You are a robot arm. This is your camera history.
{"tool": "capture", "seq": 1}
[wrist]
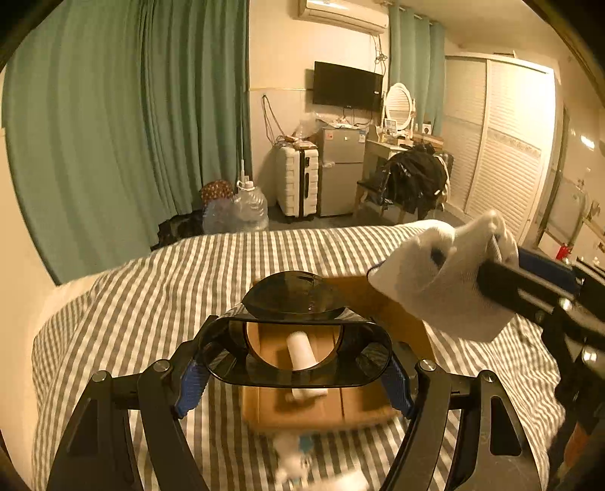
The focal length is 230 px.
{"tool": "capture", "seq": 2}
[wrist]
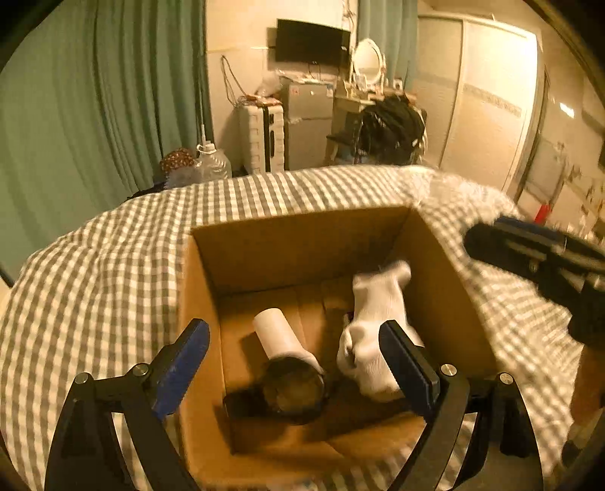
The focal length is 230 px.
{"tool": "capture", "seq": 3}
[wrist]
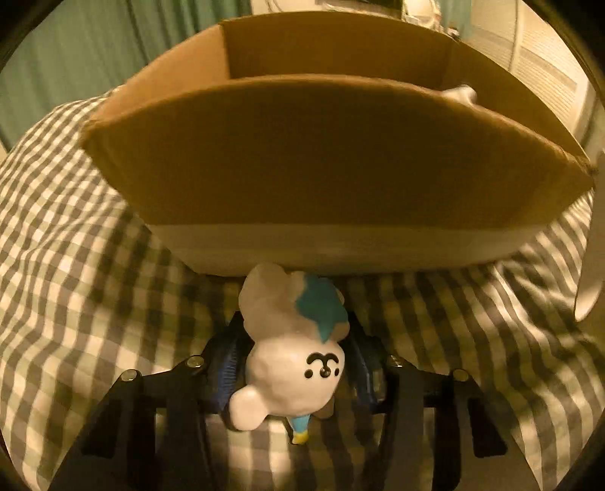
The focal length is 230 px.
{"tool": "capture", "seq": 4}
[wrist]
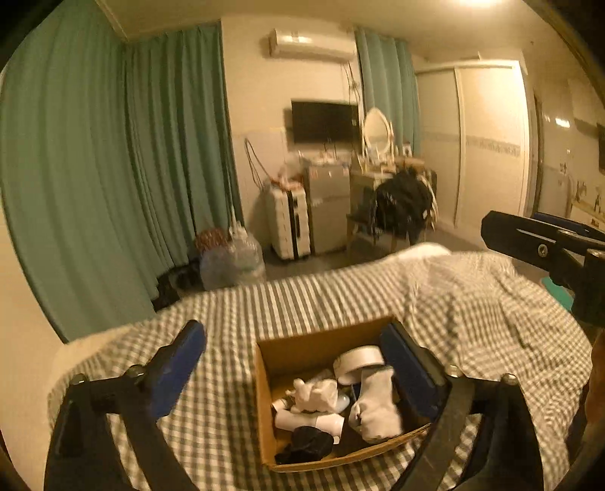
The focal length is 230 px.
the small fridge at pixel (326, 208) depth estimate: 197.6 cm
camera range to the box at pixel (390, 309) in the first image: 34.3 cm
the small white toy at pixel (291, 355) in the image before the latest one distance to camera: 7.5 cm
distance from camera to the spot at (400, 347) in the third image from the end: 8.5 cm
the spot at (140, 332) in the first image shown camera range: 27.5 cm
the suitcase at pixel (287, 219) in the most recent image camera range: 186.5 cm
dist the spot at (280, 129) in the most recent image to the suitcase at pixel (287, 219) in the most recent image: 89.6 cm
